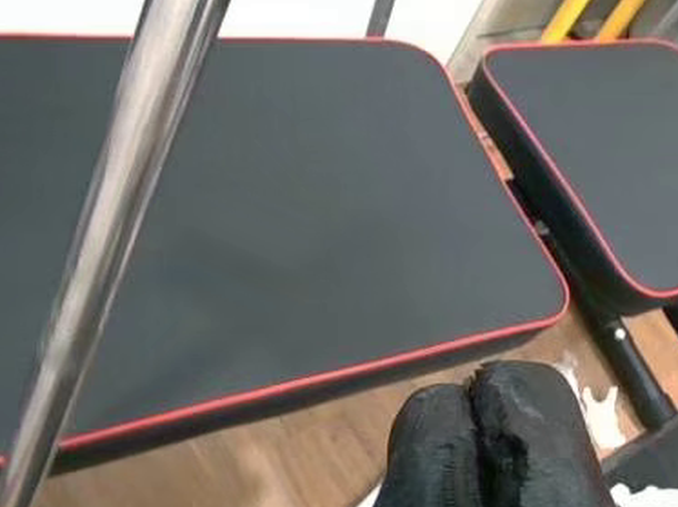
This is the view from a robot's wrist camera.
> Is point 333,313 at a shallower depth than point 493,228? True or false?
True
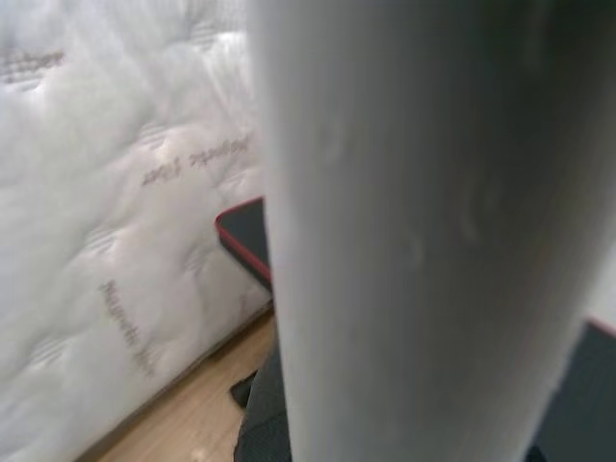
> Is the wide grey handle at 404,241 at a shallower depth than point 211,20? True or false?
True
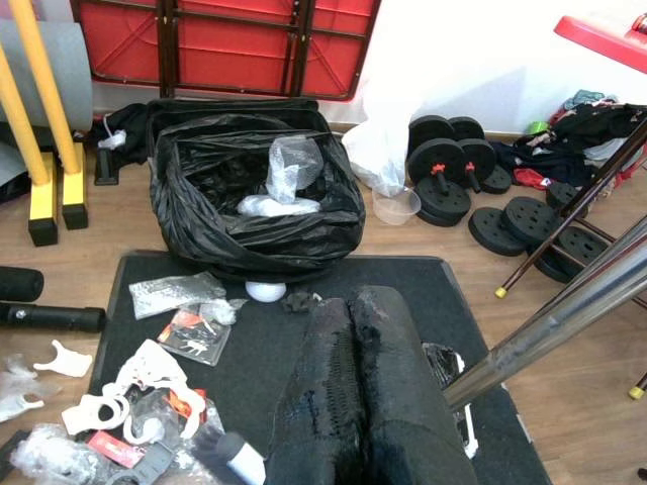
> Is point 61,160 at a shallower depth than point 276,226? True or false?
False
